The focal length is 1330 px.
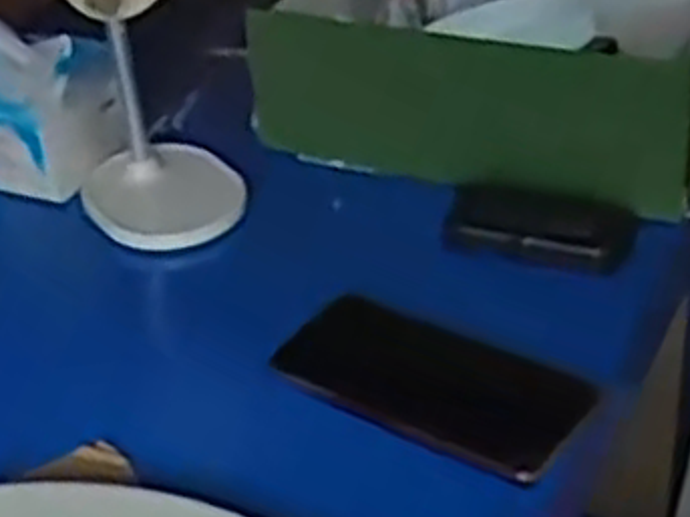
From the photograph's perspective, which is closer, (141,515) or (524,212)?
(141,515)

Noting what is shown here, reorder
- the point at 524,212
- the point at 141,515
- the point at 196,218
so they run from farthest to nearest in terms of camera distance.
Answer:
the point at 196,218 → the point at 524,212 → the point at 141,515

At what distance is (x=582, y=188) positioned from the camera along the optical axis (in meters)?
0.886

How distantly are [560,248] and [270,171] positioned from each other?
22.1 centimetres

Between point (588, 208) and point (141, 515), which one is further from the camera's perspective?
point (588, 208)

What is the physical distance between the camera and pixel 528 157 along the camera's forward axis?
2.847 ft

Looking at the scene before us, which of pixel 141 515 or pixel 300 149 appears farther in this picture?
pixel 300 149

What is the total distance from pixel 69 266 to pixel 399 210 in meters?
0.225

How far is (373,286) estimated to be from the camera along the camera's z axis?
0.885m

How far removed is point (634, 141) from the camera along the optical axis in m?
0.840

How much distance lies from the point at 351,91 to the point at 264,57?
0.071 m

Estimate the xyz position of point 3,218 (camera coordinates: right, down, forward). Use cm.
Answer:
(-23.8, -2.8, 91.3)

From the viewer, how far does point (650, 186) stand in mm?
880

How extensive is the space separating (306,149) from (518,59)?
0.181 meters

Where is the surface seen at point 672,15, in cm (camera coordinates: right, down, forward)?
(22.9, -17.1, 94.8)

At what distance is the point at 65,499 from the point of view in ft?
2.009

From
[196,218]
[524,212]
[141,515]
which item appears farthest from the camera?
[196,218]

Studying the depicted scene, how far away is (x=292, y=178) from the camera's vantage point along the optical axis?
904mm

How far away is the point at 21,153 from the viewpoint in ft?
2.909

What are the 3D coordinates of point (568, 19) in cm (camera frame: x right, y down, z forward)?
(15.9, -17.2, 96.4)

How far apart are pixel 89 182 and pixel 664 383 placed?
1.541 ft

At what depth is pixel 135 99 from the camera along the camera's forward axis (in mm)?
886

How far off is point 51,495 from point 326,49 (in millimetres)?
374
